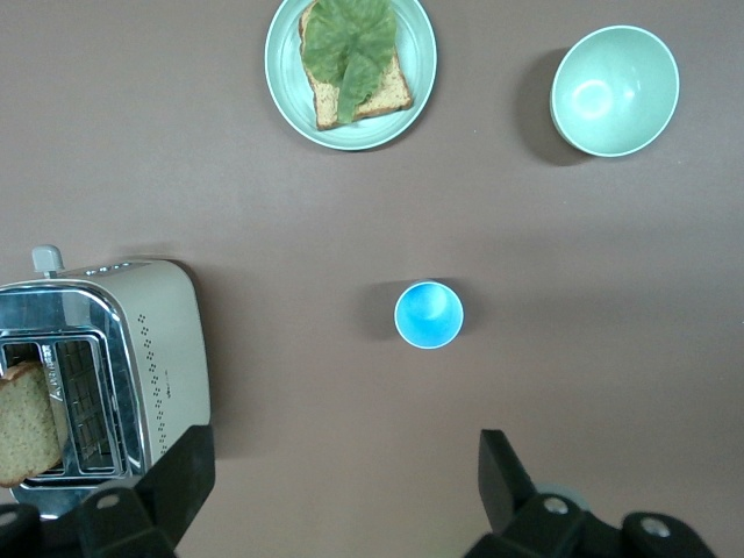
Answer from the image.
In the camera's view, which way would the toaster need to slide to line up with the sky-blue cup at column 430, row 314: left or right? right
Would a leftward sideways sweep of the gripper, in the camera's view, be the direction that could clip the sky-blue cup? no
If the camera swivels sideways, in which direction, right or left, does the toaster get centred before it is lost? left
